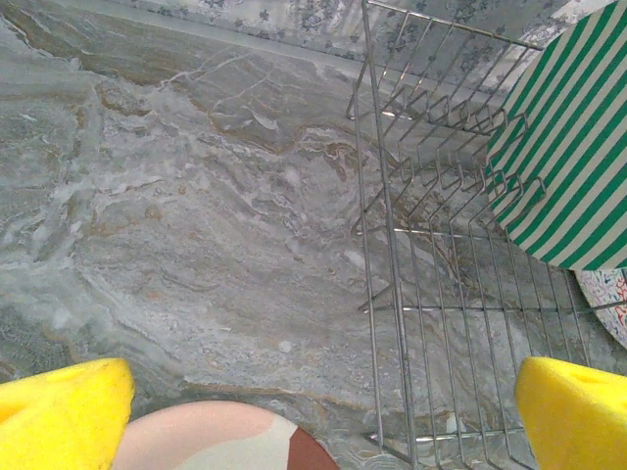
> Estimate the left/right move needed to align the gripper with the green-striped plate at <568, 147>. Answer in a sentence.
Compared with the fingertips, the green-striped plate at <568, 147> sits off to the side by 24.0 centimetres right.
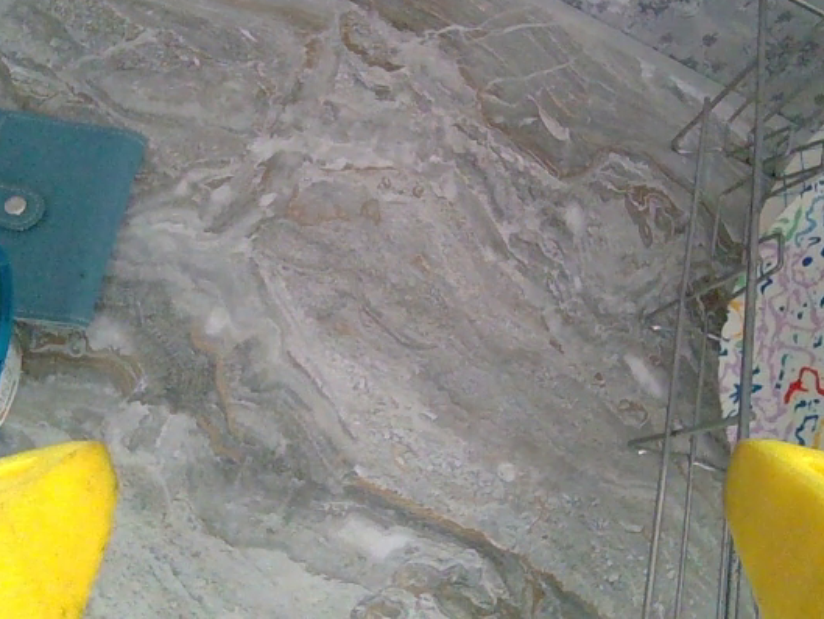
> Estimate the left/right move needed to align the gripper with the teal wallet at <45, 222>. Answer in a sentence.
Compared with the fingertips, the teal wallet at <45, 222> sits off to the side by 18.0 centimetres left.
